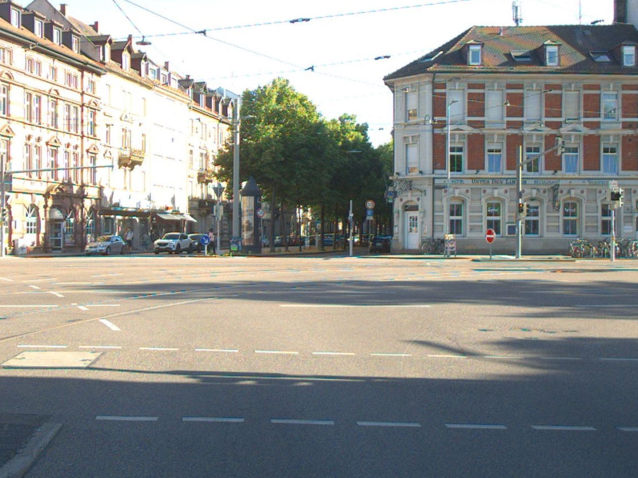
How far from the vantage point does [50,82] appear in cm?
6625

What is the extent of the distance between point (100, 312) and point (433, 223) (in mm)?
45211

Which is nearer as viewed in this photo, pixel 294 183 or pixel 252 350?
pixel 252 350

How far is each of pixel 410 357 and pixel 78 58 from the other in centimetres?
6497

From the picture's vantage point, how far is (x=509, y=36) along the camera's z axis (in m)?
63.1

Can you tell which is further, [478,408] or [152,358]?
[152,358]

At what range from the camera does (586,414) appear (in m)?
7.75

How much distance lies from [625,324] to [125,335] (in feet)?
26.3

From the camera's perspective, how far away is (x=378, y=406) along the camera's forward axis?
305 inches

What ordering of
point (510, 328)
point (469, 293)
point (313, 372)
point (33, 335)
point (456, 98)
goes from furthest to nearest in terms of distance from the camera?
point (456, 98) > point (469, 293) > point (510, 328) > point (33, 335) > point (313, 372)

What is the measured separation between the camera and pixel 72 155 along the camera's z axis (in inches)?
2759

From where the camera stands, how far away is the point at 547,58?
5953cm

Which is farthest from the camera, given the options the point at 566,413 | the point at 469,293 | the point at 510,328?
the point at 469,293

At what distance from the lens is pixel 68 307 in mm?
15736

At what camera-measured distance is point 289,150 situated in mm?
68883

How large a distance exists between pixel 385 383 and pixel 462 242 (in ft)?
166

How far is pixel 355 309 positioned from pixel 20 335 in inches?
263

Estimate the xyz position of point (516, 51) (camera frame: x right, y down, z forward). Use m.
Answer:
(13.03, -11.84, 60.64)

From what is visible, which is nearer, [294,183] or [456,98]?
[456,98]

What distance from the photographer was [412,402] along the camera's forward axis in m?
7.91

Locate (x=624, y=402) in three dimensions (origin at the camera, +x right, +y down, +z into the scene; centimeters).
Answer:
(277, 141, 845)

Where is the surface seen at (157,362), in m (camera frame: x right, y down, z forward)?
(-1.74, 1.27, 9.60)

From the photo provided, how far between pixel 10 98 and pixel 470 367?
56.3 m
